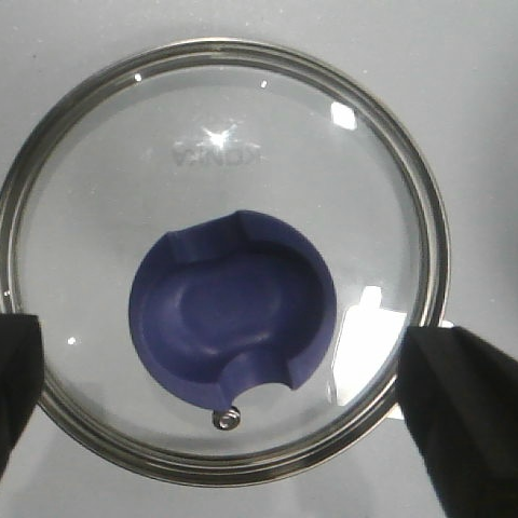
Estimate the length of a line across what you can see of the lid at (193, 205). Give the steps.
Real size ≈ 17.4 cm
Edges: (123, 62), (320, 460)
Apparent size = √((320 − 123)² + (460 − 62)²) = 444 px
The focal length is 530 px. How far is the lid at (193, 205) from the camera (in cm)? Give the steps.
Distance from the camera = focal length × real size ÷ apparent size = 530 × 17.4 ÷ 444 = 20.8 cm
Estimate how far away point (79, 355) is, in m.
0.215
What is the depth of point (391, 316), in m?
0.218
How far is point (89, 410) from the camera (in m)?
0.214
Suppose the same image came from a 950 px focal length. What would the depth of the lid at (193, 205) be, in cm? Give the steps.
Distance from the camera = focal length × real size ÷ apparent size = 950 × 17.4 ÷ 444 = 37.2 cm
